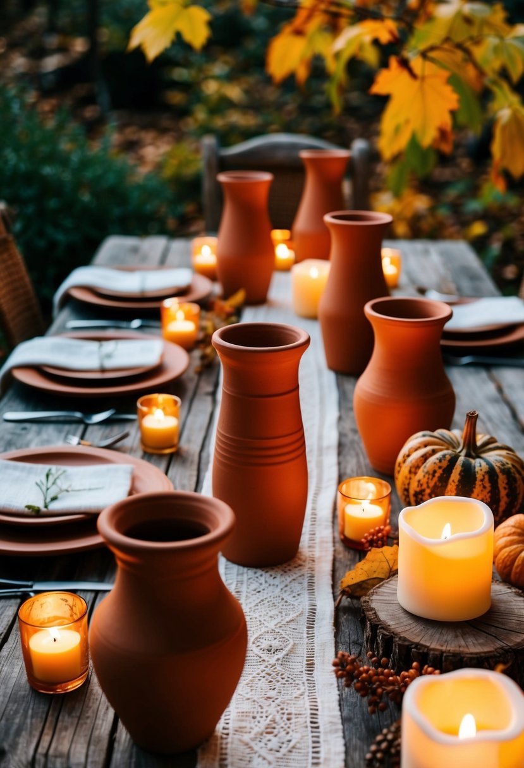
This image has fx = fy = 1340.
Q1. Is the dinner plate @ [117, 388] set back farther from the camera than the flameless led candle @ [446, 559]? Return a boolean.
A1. True

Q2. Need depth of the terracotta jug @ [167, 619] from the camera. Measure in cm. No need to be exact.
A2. The terracotta jug @ [167, 619] is at a depth of 116 cm.

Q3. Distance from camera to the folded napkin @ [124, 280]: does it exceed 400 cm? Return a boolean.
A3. False

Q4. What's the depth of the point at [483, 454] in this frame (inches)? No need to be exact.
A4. The estimated depth of the point at [483, 454] from the camera is 60 in.

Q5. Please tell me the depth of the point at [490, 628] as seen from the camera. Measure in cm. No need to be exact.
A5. From the lens, the point at [490, 628] is about 128 cm away.

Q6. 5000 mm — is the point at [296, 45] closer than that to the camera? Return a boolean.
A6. True

